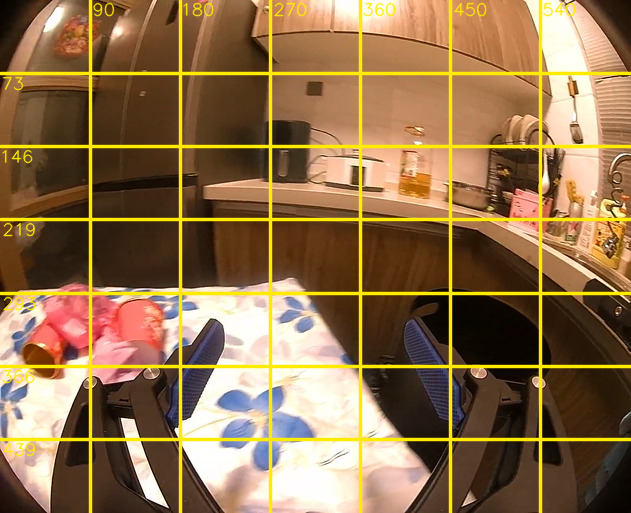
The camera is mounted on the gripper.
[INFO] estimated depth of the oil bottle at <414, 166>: 38.2 inches.
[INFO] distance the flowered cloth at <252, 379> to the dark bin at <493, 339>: 14.9 inches.
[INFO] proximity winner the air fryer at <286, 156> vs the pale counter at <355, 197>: The pale counter.
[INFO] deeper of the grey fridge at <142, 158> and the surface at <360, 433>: The grey fridge at <142, 158>.
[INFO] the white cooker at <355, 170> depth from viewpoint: 36.7 inches.
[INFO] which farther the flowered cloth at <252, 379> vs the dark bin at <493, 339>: The dark bin.
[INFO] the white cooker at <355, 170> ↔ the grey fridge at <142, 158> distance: 32.9 inches.
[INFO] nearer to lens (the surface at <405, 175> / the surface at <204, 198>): The surface at <204, 198>.
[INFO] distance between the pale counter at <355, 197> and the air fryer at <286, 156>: 17.3 inches.
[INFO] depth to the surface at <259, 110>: 43.7 inches.
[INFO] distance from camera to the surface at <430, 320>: 14.0 inches.
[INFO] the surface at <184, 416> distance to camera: 2.4 inches.
